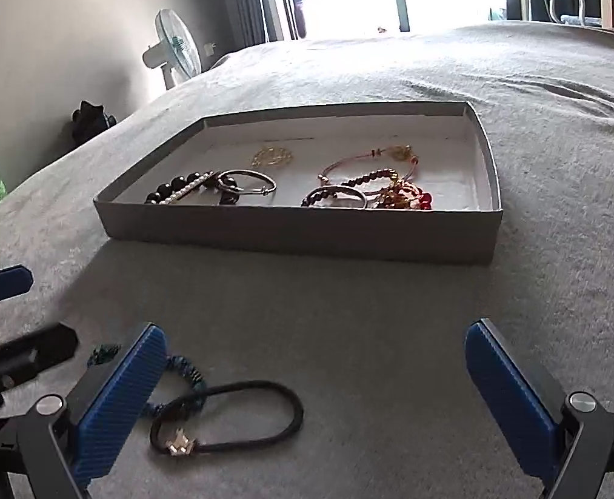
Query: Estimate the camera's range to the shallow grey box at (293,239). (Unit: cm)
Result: 21.8 centimetres
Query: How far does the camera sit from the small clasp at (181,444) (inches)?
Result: 5.0 inches
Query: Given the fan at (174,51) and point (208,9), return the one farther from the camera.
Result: point (208,9)
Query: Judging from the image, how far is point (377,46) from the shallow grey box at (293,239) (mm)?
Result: 730 millimetres
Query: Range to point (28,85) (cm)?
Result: 111.9 centimetres
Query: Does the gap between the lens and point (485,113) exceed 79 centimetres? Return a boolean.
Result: false
